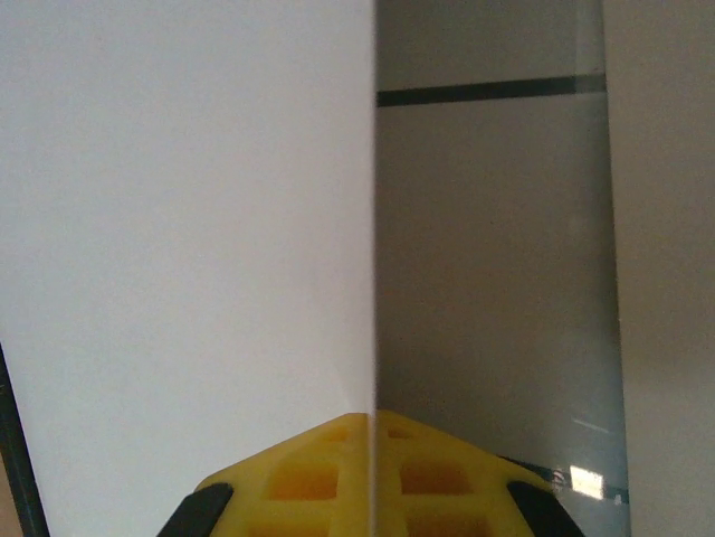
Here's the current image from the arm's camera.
**Question:** Tell me which of the point at <317, 294> and the point at <80, 351> sits nearer to the lens. Use a full sentence.
**Answer:** Looking at the point at <317, 294> and the point at <80, 351>, the camera sits closer to the point at <317, 294>.

**Question:** Could you estimate how far the point at <714, 133> is from the camera, in millimetres? Use a full sentence.
**Answer:** The point at <714, 133> is at a depth of 89 mm.

**Question:** What is the depth value of the point at <380, 301>, in millimetres? Use a full sentence.
**Answer:** The depth at the point at <380, 301> is 132 mm.

**Question:** camera to the point at <550, 19> distance pls
[millimetres] Use a full sentence.
**Answer:** The distance from the camera to the point at <550, 19> is 98 mm.

**Question:** Depth reading at the point at <503, 398>, in millimetres? Use a full sentence.
**Answer:** In this image, the depth of the point at <503, 398> is roughly 121 mm.

**Question:** How far is the point at <177, 241> from me, looking through this camera, in millimetres? Use a full sentence.
**Answer:** As far as I can tell, the point at <177, 241> is 166 mm from the camera.

